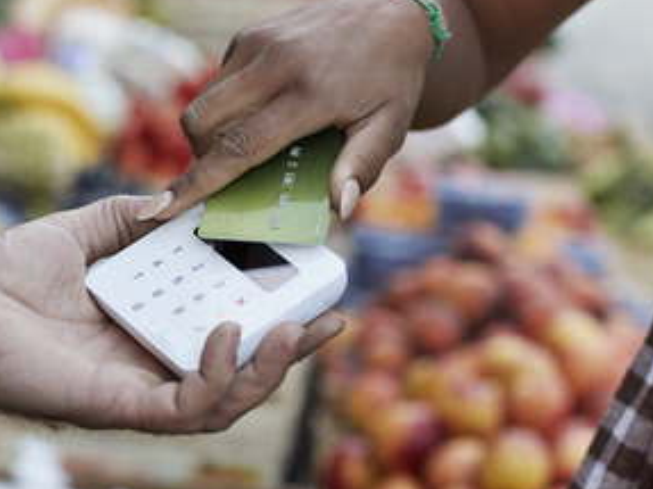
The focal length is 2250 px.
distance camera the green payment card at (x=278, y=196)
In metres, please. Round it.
0.99 m

